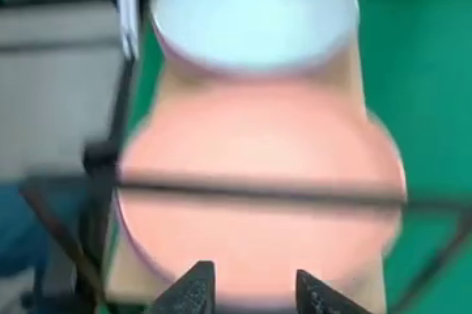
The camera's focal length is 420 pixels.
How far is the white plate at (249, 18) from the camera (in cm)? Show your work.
Real span ≈ 18.6 cm
Edges: (153, 20), (357, 20)
Apparent span = 357 - 153 = 204 px
Depth = focal length * real span / apparent span = 420 * 18.6 / 204 = 38.3 cm
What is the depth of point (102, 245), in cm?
36.0
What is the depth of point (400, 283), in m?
0.335
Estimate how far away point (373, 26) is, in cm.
51.3
